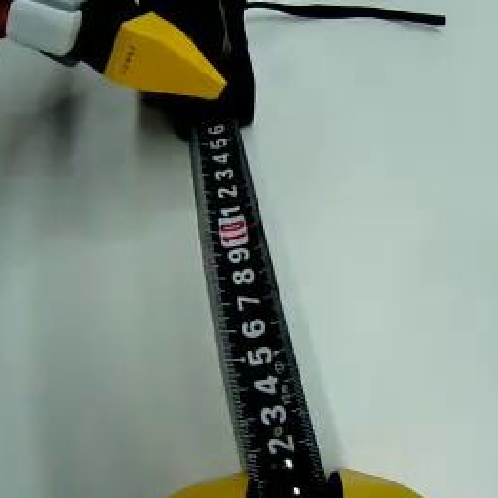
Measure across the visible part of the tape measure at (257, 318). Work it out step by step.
True size ~ 2.2 cm
Opposite edges: (217, 329), (283, 312)
Size in the image = sqrt((283 - 217)**2 + (329 - 312)**2) = 68 px
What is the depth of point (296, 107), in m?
0.199
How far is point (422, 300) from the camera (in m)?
0.151
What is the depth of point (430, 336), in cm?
14.5
